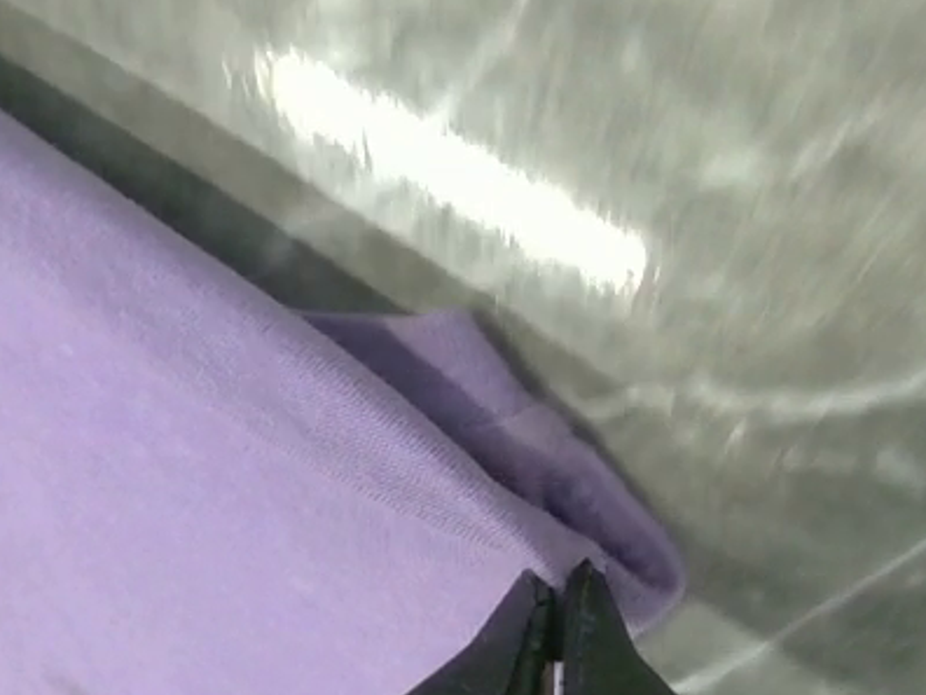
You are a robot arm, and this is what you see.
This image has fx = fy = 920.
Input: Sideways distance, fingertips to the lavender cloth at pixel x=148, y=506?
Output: Left 8cm.
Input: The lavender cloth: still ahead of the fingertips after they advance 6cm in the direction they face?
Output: No.
